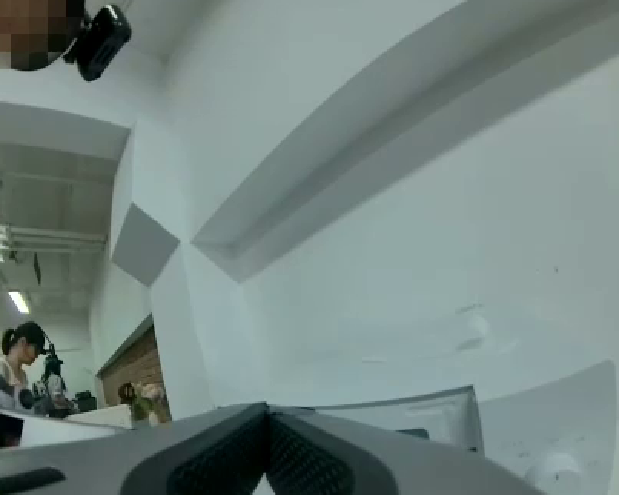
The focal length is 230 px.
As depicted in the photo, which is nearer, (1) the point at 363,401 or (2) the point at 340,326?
(1) the point at 363,401

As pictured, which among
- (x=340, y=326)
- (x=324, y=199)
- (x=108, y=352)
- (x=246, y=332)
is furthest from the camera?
(x=108, y=352)

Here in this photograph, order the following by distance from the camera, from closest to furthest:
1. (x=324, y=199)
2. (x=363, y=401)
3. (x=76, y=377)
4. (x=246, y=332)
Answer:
(x=363, y=401), (x=324, y=199), (x=246, y=332), (x=76, y=377)

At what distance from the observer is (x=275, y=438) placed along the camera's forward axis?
81 mm

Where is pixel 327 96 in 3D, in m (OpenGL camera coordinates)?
(0.043, 0.288, -0.421)

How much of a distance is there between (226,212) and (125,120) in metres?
0.775

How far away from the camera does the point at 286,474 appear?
7.0cm

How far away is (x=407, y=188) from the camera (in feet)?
1.557

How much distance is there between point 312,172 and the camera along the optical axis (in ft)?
1.997

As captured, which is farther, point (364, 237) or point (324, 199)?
point (324, 199)

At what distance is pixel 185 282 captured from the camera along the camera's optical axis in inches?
23.81

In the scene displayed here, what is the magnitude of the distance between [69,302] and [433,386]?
5.481 m

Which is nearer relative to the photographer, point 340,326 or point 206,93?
point 340,326

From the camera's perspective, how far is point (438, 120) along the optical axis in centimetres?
45.0

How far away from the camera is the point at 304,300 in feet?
1.895

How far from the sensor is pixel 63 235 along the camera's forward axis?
1.711 meters

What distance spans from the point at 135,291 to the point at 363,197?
4.438ft

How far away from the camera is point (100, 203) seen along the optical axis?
197.6 centimetres

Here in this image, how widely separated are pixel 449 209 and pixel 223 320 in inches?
24.27

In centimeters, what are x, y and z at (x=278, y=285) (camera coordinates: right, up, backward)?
(-8.4, -10.4, -63.4)

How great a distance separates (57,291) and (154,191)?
4311 mm

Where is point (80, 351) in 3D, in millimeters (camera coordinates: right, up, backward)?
(-4302, -1818, -2766)

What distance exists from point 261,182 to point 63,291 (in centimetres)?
466.8
